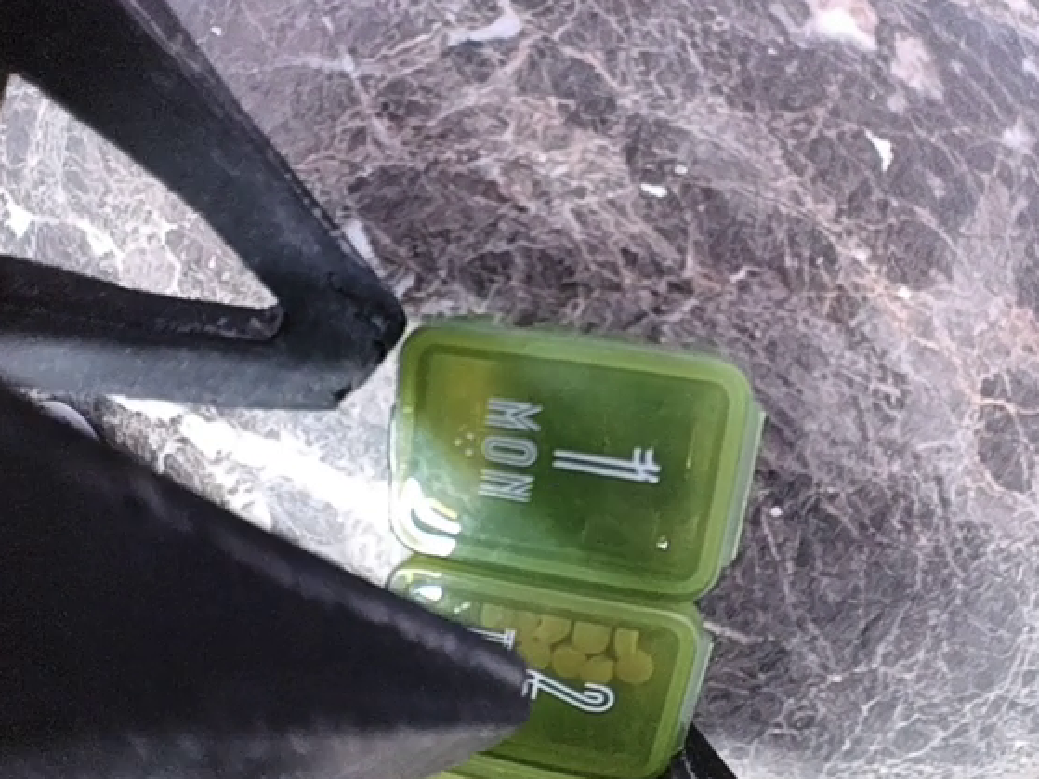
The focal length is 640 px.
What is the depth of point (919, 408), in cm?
8.2
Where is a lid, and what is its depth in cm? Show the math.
Pixel: (560, 456)
Endpoints: (394, 428), (747, 487)
Size in pixels = sqrt((747 - 394)^2 + (487 - 428)^2) = 358 px
Physical size ≈ 4.2 cm
Distance from the camera = focal length * physical size / size in pixels = 640 * 4.2 / 358 = 7.5 cm
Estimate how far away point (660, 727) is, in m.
0.073
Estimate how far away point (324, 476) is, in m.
0.105
